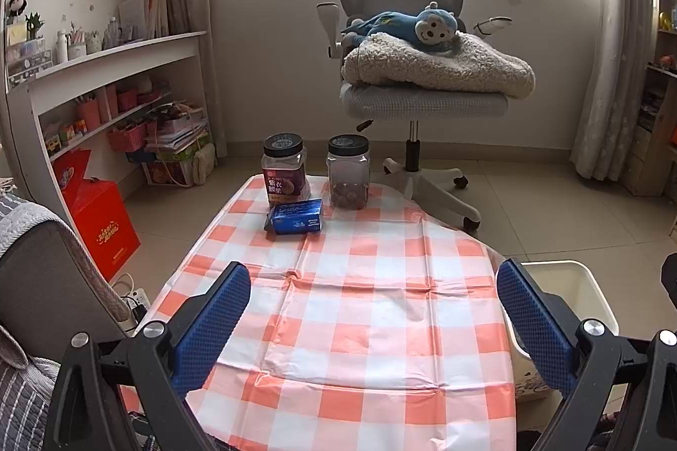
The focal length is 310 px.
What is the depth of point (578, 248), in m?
0.955
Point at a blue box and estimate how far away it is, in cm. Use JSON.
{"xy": [293, 217], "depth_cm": 63.8}
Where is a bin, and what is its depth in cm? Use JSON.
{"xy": [570, 280], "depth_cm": 54.3}
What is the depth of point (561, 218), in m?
1.134
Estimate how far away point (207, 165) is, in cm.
140.5
